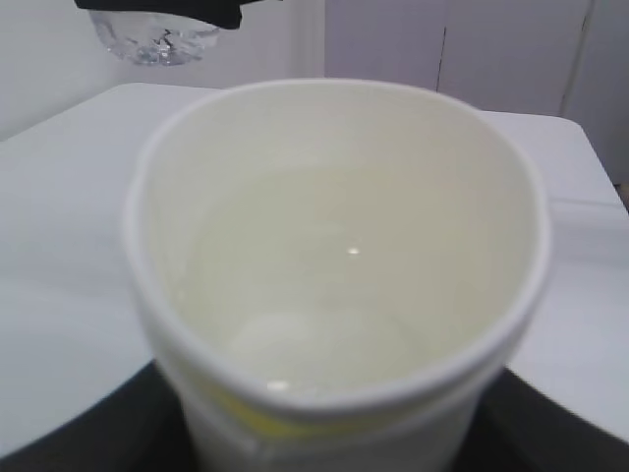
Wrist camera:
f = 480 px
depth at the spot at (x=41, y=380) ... 23.7 centimetres
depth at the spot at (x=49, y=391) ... 23.1 centimetres
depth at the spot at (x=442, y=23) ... 122.1 centimetres
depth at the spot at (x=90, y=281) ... 29.9 centimetres
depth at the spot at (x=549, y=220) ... 34.0 centimetres
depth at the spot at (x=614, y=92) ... 121.2 centimetres
